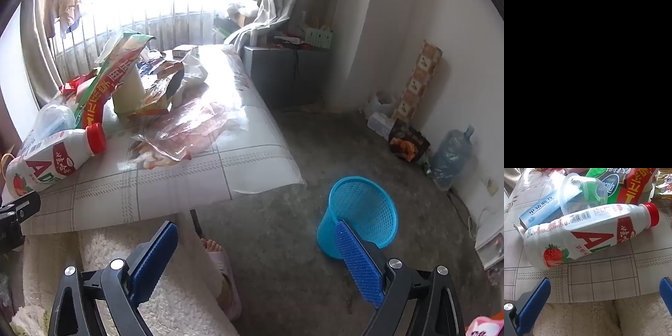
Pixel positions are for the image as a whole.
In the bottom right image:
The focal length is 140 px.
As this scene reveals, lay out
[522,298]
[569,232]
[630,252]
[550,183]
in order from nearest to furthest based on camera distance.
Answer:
[522,298]
[569,232]
[630,252]
[550,183]

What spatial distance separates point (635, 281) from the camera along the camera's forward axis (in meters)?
0.170

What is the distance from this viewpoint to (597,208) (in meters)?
0.174

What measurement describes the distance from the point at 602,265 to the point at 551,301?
0.095 metres

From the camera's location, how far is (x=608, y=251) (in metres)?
0.202

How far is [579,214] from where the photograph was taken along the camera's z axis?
6.79 inches

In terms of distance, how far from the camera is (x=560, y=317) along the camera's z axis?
20.5cm

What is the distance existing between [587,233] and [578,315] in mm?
133

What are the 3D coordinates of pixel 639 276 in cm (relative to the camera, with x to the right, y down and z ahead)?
(6.9, 3.4, 17.2)

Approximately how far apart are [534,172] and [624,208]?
471mm

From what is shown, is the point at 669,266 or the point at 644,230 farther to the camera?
the point at 644,230

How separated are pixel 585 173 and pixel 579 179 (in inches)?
7.04

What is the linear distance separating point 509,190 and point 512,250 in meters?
1.275

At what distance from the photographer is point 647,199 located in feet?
0.770

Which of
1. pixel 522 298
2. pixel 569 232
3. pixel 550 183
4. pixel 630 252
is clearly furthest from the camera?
pixel 550 183

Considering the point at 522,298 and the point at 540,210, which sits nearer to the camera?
the point at 522,298

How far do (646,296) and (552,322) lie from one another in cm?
16.1

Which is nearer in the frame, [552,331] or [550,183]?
[552,331]

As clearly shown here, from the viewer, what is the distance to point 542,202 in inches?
10.22

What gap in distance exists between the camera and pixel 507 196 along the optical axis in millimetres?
1130

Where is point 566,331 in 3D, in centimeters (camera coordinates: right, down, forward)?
(-3.8, 13.2, 19.5)

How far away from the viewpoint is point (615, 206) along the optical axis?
0.173 m

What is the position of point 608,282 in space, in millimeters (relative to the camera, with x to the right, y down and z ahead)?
(27, 42, 179)
